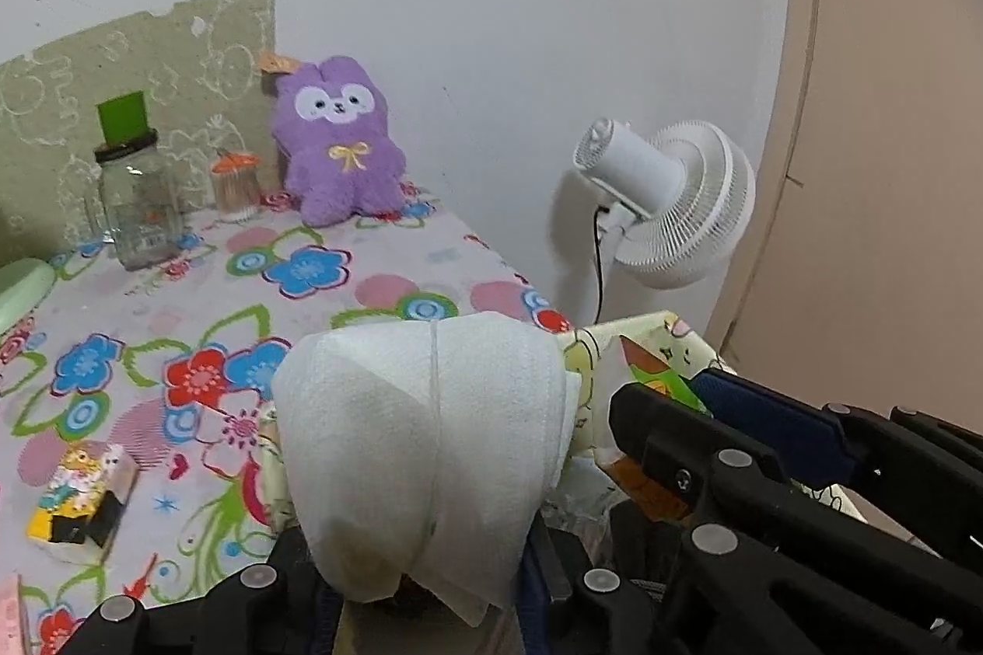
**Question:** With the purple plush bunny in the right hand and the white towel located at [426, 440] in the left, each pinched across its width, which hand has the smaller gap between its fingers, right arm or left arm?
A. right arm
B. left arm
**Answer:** B. left arm

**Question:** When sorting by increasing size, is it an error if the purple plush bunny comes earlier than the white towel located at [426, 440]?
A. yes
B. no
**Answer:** A. yes

